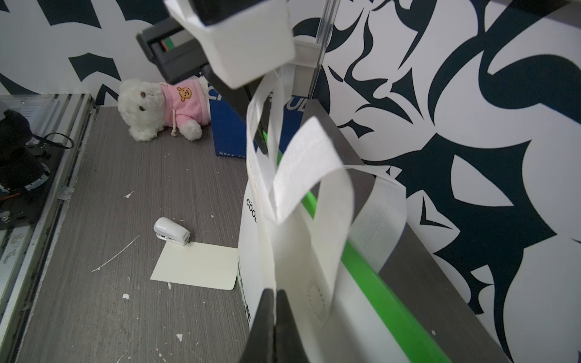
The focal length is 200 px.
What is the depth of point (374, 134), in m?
0.573
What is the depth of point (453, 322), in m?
0.367
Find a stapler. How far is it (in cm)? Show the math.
Pixel: (171, 230)
Edges: (154, 225), (189, 237)
Apparent span = √((189 − 154)² + (237 − 225)²) = 37 px
Physical span ≈ 6.2 cm
Distance from the camera = focal length × physical span ÷ apparent span = 200 × 6.2 ÷ 37 = 33.5 cm
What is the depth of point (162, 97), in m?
0.495
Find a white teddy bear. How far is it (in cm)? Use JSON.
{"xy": [157, 106], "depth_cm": 49.0}
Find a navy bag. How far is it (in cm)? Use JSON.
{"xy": [226, 132], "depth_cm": 45.8}
